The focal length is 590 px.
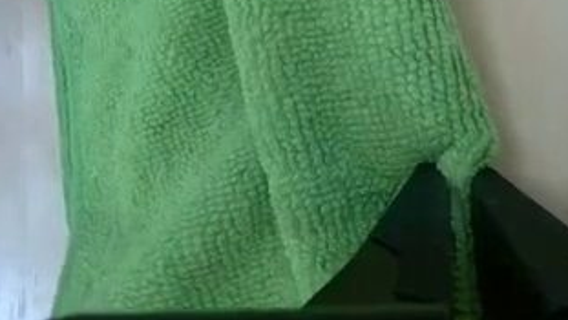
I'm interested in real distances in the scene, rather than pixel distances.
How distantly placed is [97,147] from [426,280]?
0.382 feet

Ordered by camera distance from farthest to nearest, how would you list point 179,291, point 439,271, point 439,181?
point 179,291 → point 439,181 → point 439,271

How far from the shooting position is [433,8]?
0.350ft

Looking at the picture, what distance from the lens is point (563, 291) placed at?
60 millimetres

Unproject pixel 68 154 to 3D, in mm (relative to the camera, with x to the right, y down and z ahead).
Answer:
(-56, -2, 171)

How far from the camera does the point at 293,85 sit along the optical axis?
11.9 cm

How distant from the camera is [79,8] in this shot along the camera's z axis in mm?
175

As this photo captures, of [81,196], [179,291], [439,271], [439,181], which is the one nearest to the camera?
[439,271]

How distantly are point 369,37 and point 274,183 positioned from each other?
3.4 cm

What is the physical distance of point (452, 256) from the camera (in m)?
0.072

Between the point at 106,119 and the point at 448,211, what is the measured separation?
4.10 inches

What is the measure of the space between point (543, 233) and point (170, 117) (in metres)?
0.095

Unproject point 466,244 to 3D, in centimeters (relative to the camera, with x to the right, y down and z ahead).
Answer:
(2.9, 1.3, 9.1)

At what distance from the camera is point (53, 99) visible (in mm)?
184

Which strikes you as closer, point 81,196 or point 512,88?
point 512,88

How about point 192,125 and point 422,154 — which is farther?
point 192,125

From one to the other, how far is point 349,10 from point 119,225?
7.9cm

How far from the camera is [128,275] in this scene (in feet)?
0.480

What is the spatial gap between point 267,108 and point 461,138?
0.040 meters

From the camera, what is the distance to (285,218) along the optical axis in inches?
4.67

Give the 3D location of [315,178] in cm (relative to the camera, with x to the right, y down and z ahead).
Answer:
(0.6, 0.3, 11.6)

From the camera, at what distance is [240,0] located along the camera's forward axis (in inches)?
4.98

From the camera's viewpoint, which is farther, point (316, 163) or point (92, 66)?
point (92, 66)
